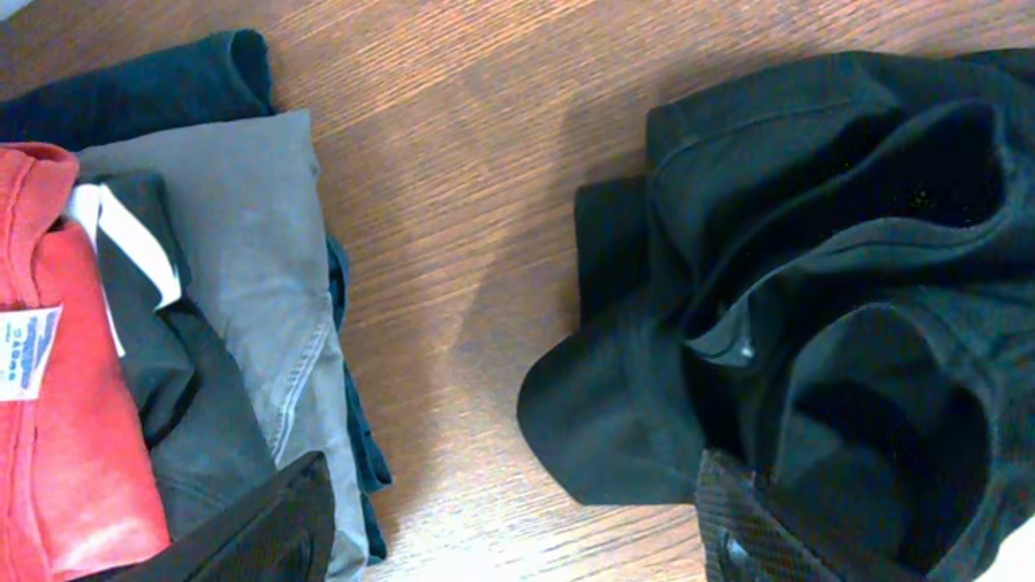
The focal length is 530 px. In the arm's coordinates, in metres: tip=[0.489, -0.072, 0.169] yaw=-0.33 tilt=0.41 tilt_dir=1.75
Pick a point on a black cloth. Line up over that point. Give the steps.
Black cloth: pixel (802, 338)
Where the gripper would land: (577, 347)
Offset right in the picture ≈ 0.082 m
Offset up in the picture ≈ 0.009 m
Picture right, in the arm's axes = (cos(yaw), sin(yaw)) = (cos(-0.33), sin(-0.33)) = (0.946, -0.324)
Picture up, in the arm's axes = (-sin(yaw), cos(yaw)) = (0.324, 0.946)
Move = offset right × picture right + offset up × picture up = 0.082 × (0.946, -0.324) + 0.009 × (0.324, 0.946) = (0.080, -0.018) m
Goal = tip + move = (0.489, -0.072) + (0.080, -0.018) = (0.569, -0.090) m
Distance to move = √(0.080² + (-0.018)²) = 0.082 m
Lined up to begin with (within 0.02 m)? 0.082 ≥ 0.02, so no
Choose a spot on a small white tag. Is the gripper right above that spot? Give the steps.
Small white tag: pixel (26, 325)
Where the gripper would land: (577, 347)
Offset right in the picture ≈ -0.203 m
Offset up in the picture ≈ 0.009 m
Picture right, in the arm's axes = (cos(yaw), sin(yaw)) = (cos(-0.33), sin(-0.33)) = (0.946, -0.324)
Picture up, in the arm's axes = (-sin(yaw), cos(yaw)) = (0.324, 0.946)
Move = offset right × picture right + offset up × picture up = -0.203 × (0.946, -0.324) + 0.009 × (0.324, 0.946) = (-0.189, 0.074) m
Goal = tip + move = (0.489, -0.072) + (-0.189, 0.074) = (0.300, 0.002) m
Distance to move = √((-0.189)² + 0.074²) = 0.203 m
Lined up (within 0.02 m)? 0.203 ≥ 0.02, so no
